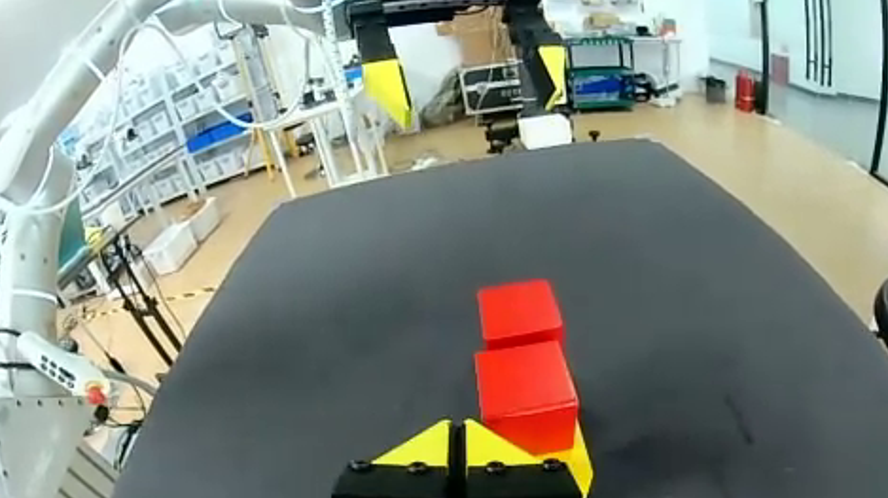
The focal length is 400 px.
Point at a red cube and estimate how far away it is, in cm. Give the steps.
Position in the image: (525, 387)
Edge pixels: (479, 407), (575, 394)
Size in pixels = sqrt((575 - 479)^2 + (407 - 394)^2) = 97 px
Real size: about 3.0 cm
Distance = focal length * real size / size in pixels = 400 * 3.0 / 97 = 12.4 cm
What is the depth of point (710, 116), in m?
3.14
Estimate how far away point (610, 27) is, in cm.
354.3
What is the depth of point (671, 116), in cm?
321.0
